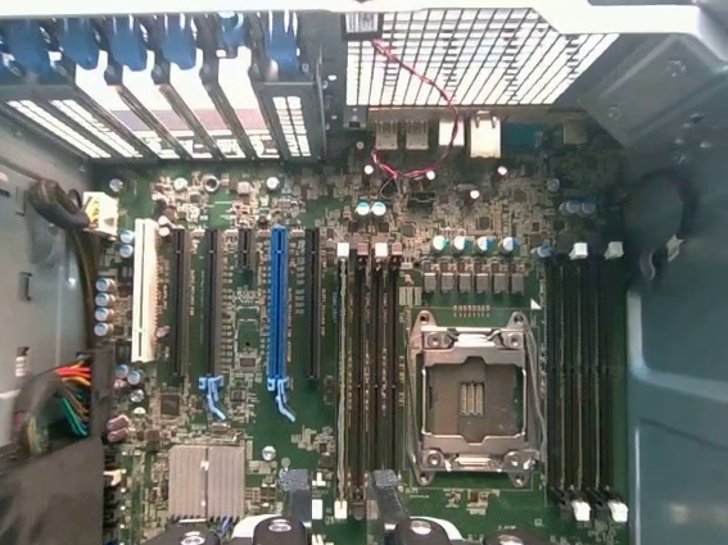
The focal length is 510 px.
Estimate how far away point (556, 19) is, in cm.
17.3
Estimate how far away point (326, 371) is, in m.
0.308
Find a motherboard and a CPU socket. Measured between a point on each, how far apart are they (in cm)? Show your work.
Motherboard: pixel (340, 319), depth: about 30.7 cm
CPU socket: pixel (473, 403), depth: about 30.0 cm
Offset across the image: about 9.3 cm
Depth offset = 30.7 - 30.0 = 0.7 cm
Total distance = sqrt(offset across the image^2 + depth offset^2) = sqrt(9.3^2 + 0.7^2) = 9.3 cm
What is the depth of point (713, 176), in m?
0.232
